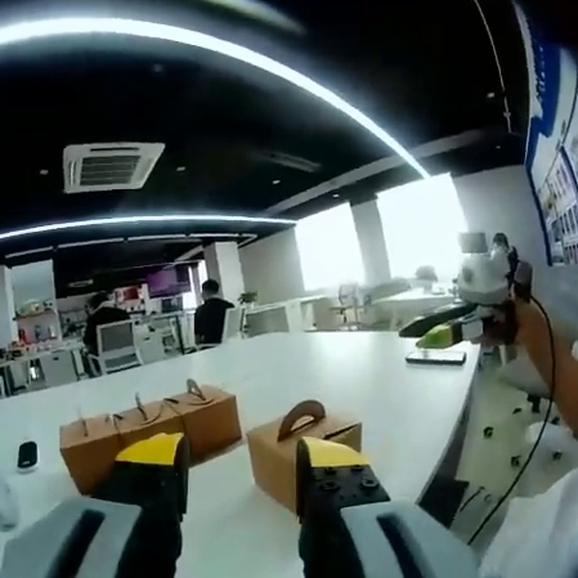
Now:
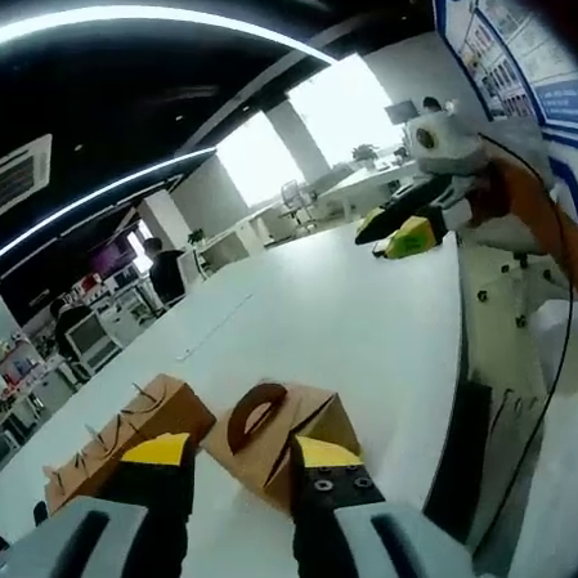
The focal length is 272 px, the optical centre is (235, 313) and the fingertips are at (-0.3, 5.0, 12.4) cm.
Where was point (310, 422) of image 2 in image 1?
[337, 436]
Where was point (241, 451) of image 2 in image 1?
[282, 441]
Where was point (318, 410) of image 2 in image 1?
[344, 429]
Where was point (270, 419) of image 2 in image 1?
[310, 428]
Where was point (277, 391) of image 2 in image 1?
[319, 411]
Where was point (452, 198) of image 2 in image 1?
[472, 318]
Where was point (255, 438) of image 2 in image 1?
[295, 436]
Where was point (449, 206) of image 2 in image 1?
[468, 323]
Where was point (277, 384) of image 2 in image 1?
[321, 404]
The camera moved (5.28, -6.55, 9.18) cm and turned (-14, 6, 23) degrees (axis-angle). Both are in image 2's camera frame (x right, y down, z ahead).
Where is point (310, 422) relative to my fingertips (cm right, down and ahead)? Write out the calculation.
Same point in image 1: (337, 436)
Lens distortion: large, but it has little effect on this depth
Without the rotation = (337, 436) rotated by (14, -6, -23) degrees = (325, 323)
Parallax in y = 323 - 422 = -99 px
Pixels from centre = 323 - 313 = 10 px
Depth = (focal length × move down - pixels from centre × move ahead) / parallax = (272 × (-6.55) - 10 × 9.18) / (-99) = (-1781.6 - 91.8) / (-99) = -1873.4 / (-99) = 18.9 cm
Right of the camera ≈ 5.8 cm
Down from the camera ≈ 8.3 cm
From the fingertips = (right, down, depth) - fingertips = (5.8, 8.3, 18.9) - (-0.3, 5.0, 12.4) = (6.1, 3.3, 6.5) cm
Would closing now pinch that exact spot? no
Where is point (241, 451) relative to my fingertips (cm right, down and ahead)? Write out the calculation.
Same point in image 1: (282, 441)
Lens distortion: large, but it has little effect on this depth
Without the rotation = (282, 441) rotated by (14, -6, -23) degrees = (281, 347)
Parallax in y = 347 - 451 = -104 px
Pixels from centre = 347 - 313 = 34 px
Depth = (focal length × move down - pixels from centre × move ahead) / parallax = (272 × (-6.55) - 34 × 9.18) / (-104) = (-1781.6 - 312.12) / (-104) = -2093.72 / (-104) = 20.1 cm
Right of the camera ≈ 0.5 cm
Down from the camera ≈ 11.2 cm
From the fingertips = (right, down, depth) - fingertips = (0.5, 11.2, 20.1) - (-0.3, 5.0, 12.4) = (0.8, 6.2, 7.7) cm
Would closing now pinch that exact spot? no
